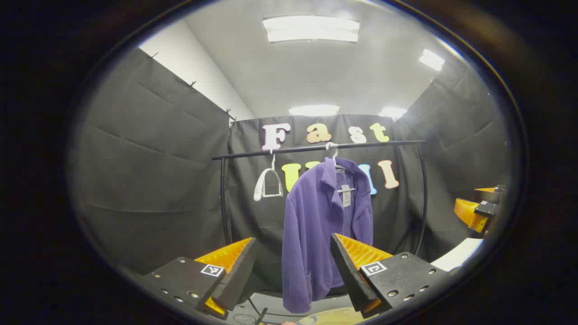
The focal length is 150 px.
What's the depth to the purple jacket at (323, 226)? Roughly 39.9 cm
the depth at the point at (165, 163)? Roughly 65.0 cm
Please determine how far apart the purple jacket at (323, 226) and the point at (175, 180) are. Roughly 88.7 cm
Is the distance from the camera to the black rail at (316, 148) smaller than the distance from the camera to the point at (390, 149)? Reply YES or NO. YES
